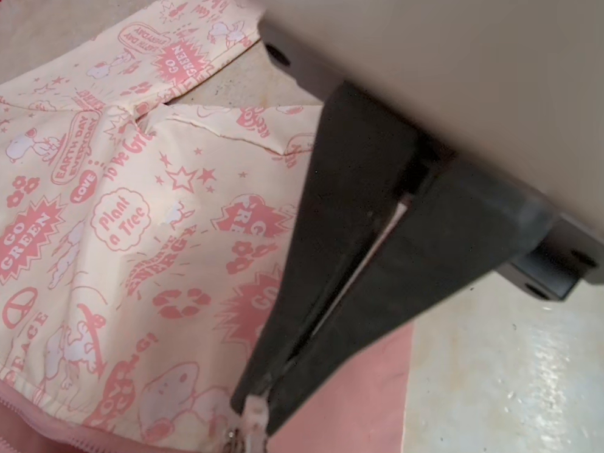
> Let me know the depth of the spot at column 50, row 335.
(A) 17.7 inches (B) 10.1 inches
(B) 10.1 inches
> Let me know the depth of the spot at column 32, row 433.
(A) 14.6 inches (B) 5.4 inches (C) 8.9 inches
(C) 8.9 inches
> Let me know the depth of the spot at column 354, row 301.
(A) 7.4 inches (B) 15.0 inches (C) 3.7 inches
(C) 3.7 inches
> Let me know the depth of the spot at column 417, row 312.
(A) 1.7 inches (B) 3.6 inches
(B) 3.6 inches
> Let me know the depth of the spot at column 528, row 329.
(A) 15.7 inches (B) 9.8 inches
(B) 9.8 inches
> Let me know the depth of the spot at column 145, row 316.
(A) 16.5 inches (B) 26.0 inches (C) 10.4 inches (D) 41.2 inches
(C) 10.4 inches
